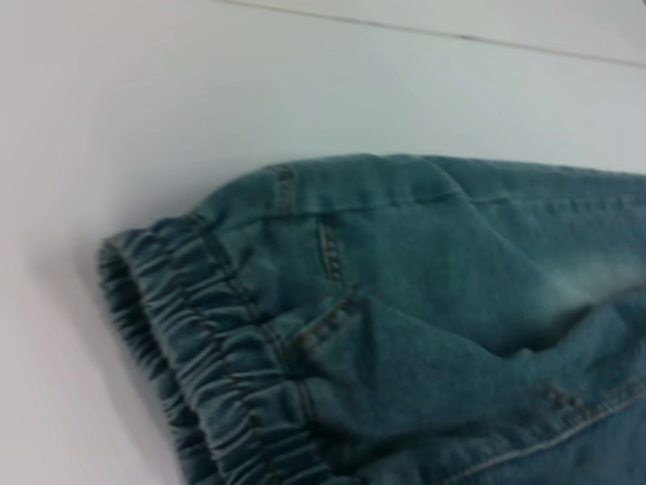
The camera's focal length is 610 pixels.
[request] what is distance of pixel (400, 414) to the camera
[a] 46 cm
[b] 26 cm
[reply] b
[request] Estimate depth: pixel (563, 98).
[a] 130 cm
[b] 57 cm
[c] 86 cm
[d] 38 cm
[reply] b
[request] Give me the range from the camera to the waistband @ (203, 345).
[a] 24 cm
[b] 12 cm
[c] 49 cm
[reply] a
[request] Estimate the real-world distance between pixel (563, 98) and the waistband @ (203, 345).
[a] 80 cm
[b] 46 cm
[reply] b
[request] how far away is pixel (608, 41) from the camera in this shot
[a] 49 cm
[b] 71 cm
[reply] b
[request] how far apart pixel (639, 288) and pixel (31, 290)
[a] 40 cm
[b] 87 cm
[reply] a
[request] farther from camera: pixel (311, 172) or pixel (31, 290)?
[a] pixel (311, 172)
[b] pixel (31, 290)
[reply] a
